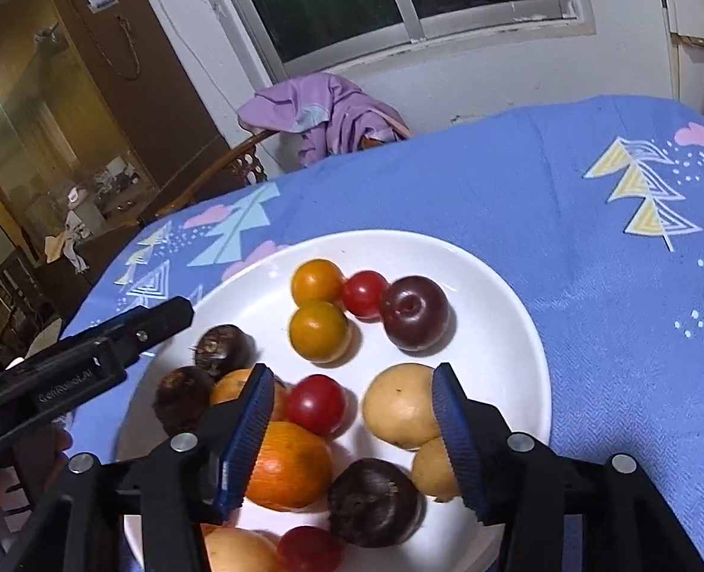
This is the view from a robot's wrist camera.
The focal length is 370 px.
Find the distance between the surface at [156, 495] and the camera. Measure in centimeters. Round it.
6 centimeters
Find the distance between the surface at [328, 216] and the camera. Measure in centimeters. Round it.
34 centimeters
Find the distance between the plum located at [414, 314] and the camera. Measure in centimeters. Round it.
18 centimeters
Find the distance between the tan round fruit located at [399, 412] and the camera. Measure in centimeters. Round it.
15 centimeters
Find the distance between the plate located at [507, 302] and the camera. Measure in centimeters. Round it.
17 centimeters
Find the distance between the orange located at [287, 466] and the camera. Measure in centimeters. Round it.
14 centimeters
